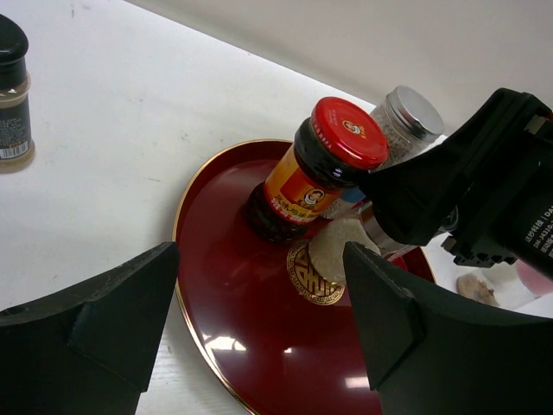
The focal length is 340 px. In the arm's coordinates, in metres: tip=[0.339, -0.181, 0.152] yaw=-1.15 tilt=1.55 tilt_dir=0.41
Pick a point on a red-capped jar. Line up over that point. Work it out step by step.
Red-capped jar: at (340, 144)
Going straight down, the gripper lands at: (183, 325)
Gap right in the image: about 0.057 m
Gap up in the image: about 0.097 m
Image right, in the arm's axes = (cos(yaw), sin(yaw)) = (cos(-1.15), sin(-1.15)) = (0.408, -0.913)
Image up, in the arm's axes = (-sin(yaw), cos(yaw)) = (0.913, 0.408)
Move = gap right * image right + gap up * image up = 0.057 * (0.408, -0.913) + 0.097 * (0.913, 0.408) = (0.112, -0.012) m
New position = tip + move = (0.339, -0.181) + (0.112, -0.012) = (0.451, -0.193) m
Length of the move = sqrt(0.112^2 + (-0.012)^2) = 0.113 m
Lined up already (within 0.02 m)? 0.113 >= 0.02, so no
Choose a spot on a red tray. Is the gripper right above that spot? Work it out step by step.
Red tray: at (273, 330)
Going straight down, the gripper lands at: (183, 325)
Gap right in the image: about 0.081 m
Gap up in the image: about 0.016 m
Image right, in the arm's axes = (cos(yaw), sin(yaw)) = (cos(-1.15), sin(-1.15)) = (0.408, -0.913)
Image up, in the arm's axes = (-sin(yaw), cos(yaw)) = (0.913, 0.408)
Move = gap right * image right + gap up * image up = 0.081 * (0.408, -0.913) + 0.016 * (0.913, 0.408) = (0.048, -0.067) m
New position = tip + move = (0.339, -0.181) + (0.048, -0.067) = (0.387, -0.248) m
Length of the move = sqrt(0.048^2 + (-0.067)^2) = 0.082 m
Lined up (within 0.02 m)? 0.082 >= 0.02, so no
